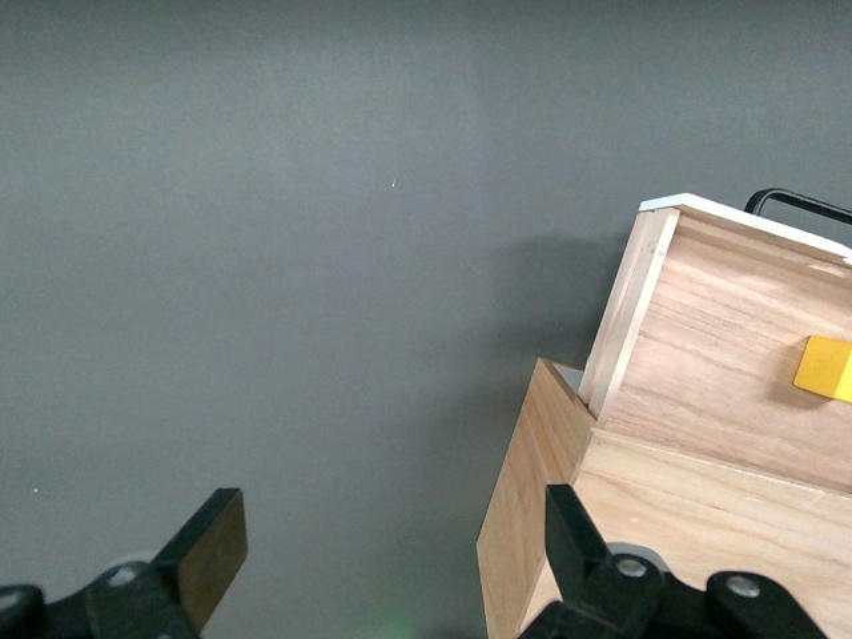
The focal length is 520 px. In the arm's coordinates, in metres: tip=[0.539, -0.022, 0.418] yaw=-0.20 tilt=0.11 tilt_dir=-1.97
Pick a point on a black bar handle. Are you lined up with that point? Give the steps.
Black bar handle: at (786, 196)
Where the gripper would land: (428, 307)
Error right in the picture ≈ 0.300 m
Error up in the picture ≈ 0.110 m
Picture right, in the arm's axes = (cos(yaw), sin(yaw)) = (cos(-0.20), sin(-0.20)) = (0.980, -0.199)
Picture up, in the arm's axes = (-sin(yaw), cos(yaw)) = (0.199, 0.980)
Move = error right × picture right + error up × picture up = 0.300 × (0.980, -0.199) + 0.110 × (0.199, 0.980) = (0.316, 0.048) m
New position = tip + move = (0.539, -0.022) + (0.316, 0.048) = (0.855, 0.026) m
Distance to move = √(0.316² + 0.048²) = 0.320 m
Lined up (within 0.02 m)? 0.320 ≥ 0.02, so no
